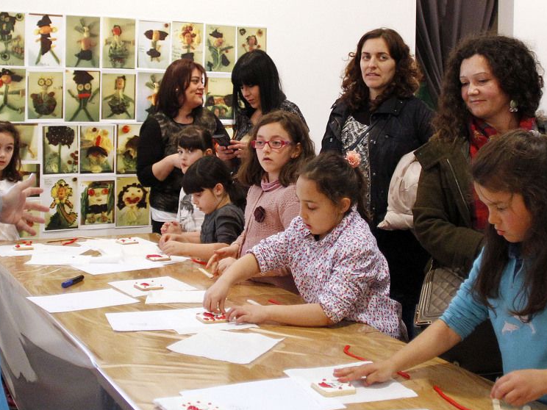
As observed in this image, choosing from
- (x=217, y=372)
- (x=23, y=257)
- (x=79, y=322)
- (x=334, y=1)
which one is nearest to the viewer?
(x=217, y=372)

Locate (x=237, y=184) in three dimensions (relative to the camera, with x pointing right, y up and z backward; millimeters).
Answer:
(-176, 97, -3380)

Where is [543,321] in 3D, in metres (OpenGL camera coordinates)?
(0.61, -0.26, -1.64)

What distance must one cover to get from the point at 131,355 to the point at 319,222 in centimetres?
75

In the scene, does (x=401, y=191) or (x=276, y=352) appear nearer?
(x=276, y=352)

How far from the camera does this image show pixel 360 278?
209cm

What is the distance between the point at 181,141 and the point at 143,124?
15.8 inches

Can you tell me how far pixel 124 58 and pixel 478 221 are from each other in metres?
2.81

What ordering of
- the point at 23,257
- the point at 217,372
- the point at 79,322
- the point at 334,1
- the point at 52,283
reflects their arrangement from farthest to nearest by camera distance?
the point at 334,1 → the point at 23,257 → the point at 52,283 → the point at 79,322 → the point at 217,372

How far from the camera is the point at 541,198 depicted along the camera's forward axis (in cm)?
161

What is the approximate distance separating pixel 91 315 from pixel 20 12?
2627 millimetres

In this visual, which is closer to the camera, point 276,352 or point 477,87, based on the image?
point 276,352

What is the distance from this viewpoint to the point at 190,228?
3.61m

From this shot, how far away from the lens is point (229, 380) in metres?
1.60

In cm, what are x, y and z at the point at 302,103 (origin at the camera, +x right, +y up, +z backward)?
(20, 70, -488)

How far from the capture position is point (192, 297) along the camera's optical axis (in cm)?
238

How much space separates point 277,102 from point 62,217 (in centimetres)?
164

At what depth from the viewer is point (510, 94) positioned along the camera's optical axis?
2.30m

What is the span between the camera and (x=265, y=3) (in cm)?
473

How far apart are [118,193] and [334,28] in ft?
6.21

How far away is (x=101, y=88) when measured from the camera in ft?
14.3

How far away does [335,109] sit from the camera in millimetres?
3156
